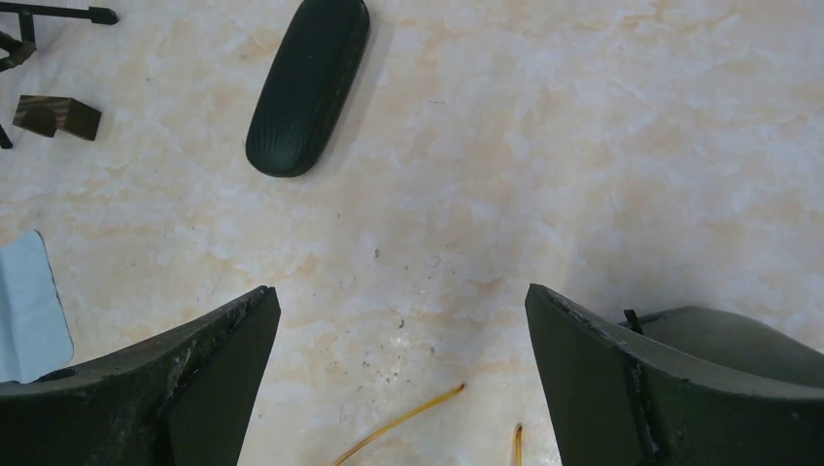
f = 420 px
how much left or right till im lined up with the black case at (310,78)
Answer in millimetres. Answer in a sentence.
The side-to-side move that centers the gripper on the black case at (310,78) is 74 millimetres left.
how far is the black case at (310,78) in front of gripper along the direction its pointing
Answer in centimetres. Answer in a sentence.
Projected onto the approach axis, the distance from the fingertips to the black case at (310,78) comes to 22 centimetres.
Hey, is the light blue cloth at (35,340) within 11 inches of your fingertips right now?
No
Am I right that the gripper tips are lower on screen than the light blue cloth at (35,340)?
No.
